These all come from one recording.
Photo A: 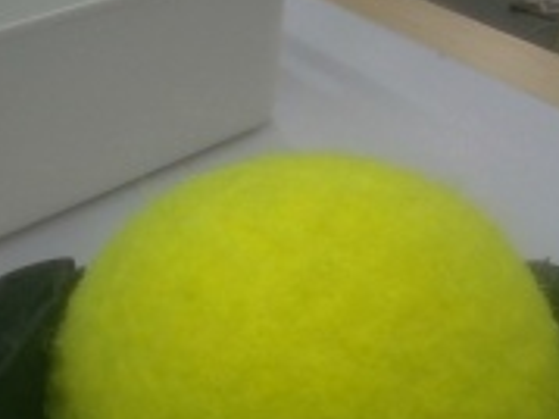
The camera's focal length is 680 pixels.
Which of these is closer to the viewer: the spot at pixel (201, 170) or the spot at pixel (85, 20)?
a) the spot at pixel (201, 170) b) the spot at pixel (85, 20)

b

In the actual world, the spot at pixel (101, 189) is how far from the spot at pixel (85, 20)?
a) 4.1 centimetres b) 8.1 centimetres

b

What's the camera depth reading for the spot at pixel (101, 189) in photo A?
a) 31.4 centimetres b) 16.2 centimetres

a

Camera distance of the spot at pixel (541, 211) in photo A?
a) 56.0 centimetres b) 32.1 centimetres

b

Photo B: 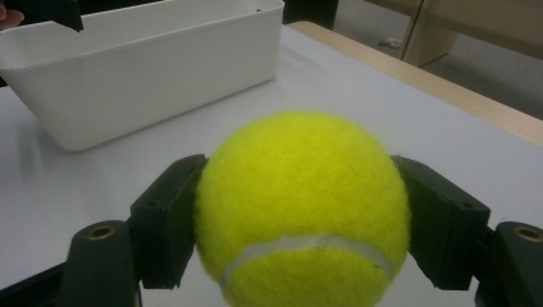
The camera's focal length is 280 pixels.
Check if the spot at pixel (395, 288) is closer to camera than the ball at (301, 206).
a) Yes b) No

b

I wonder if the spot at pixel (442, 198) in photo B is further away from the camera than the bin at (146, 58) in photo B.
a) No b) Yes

a

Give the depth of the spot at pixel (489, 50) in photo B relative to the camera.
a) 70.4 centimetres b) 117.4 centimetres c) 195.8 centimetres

c

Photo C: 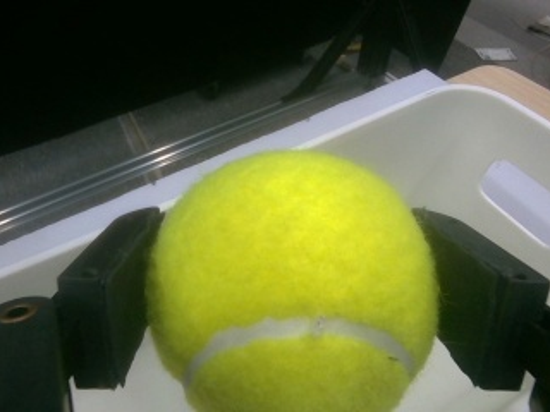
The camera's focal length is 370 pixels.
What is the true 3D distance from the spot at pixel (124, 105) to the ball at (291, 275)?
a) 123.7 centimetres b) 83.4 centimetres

a

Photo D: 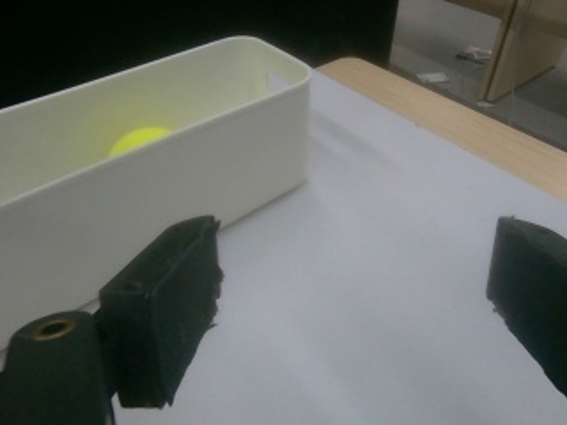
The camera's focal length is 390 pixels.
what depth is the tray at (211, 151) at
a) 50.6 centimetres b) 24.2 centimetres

b

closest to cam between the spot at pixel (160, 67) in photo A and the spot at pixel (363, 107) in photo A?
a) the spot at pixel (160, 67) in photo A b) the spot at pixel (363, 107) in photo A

a

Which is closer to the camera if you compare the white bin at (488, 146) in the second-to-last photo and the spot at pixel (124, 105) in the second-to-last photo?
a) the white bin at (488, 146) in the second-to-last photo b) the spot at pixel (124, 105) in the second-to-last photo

a

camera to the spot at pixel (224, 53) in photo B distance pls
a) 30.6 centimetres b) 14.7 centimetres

a

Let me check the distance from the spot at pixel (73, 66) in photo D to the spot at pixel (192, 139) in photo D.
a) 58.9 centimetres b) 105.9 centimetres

b

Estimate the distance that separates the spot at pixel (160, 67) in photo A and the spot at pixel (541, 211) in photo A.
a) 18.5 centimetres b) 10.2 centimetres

a

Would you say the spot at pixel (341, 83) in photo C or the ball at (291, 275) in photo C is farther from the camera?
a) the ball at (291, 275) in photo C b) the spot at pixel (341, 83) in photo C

b

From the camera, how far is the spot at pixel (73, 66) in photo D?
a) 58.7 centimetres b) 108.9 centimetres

b

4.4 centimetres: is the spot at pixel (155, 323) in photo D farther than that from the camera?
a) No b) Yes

b

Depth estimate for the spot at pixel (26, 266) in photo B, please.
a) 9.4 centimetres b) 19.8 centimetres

b

